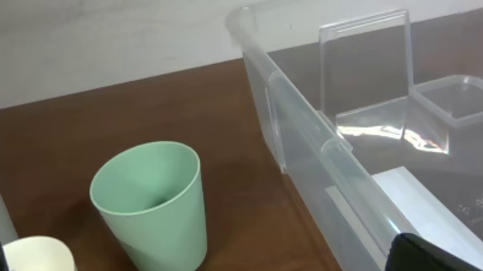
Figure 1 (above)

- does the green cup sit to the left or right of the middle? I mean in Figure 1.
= left
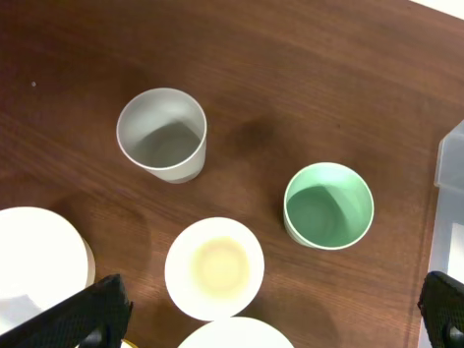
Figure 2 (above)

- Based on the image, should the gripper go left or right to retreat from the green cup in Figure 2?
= left
